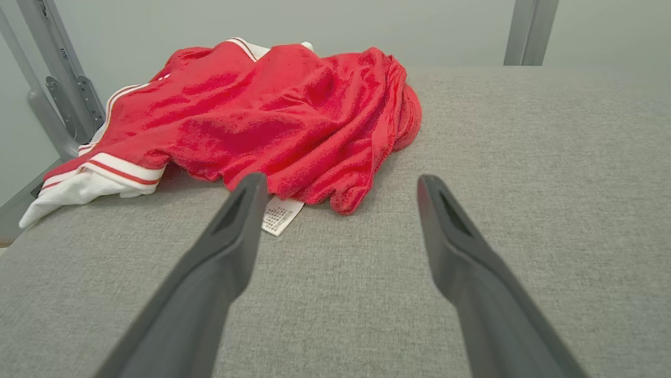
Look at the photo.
Along the viewing direction, how far away is the spot at pixel (408, 361)? Tell me briefly. Answer: 0.186 metres or so.
What distance separates the spot at pixel (655, 220) from the camera? Tell me briefly. Answer: Looks like 0.230 metres.
Which of the spot at pixel (25, 152) and the spot at pixel (523, 268) is at the greater distance from the camera? Tell me briefly. Answer: My answer is the spot at pixel (25, 152).
Which of the spot at pixel (236, 125) and the spot at pixel (377, 356) is at the front, depth-wise? Tell me briefly. Answer: The spot at pixel (377, 356) is in front.
What's the distance to the spot at pixel (570, 190) from the camera position? Tell me briefly. Answer: Roughly 0.255 metres from the viewpoint.
Between the spot at pixel (570, 190) and the spot at pixel (523, 268), what's the distance? Tell me briefly. Answer: About 0.080 metres apart.
